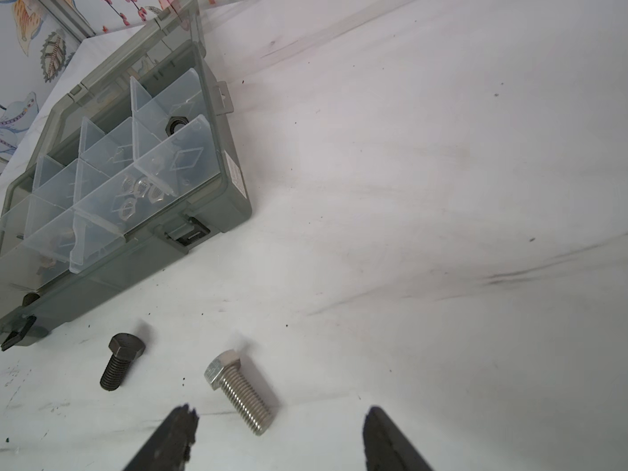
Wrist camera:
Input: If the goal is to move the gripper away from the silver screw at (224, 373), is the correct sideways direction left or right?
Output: Right
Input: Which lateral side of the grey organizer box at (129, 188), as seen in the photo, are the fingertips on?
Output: Right
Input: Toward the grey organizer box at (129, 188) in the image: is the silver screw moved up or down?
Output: Up
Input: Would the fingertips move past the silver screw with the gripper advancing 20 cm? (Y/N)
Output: Y
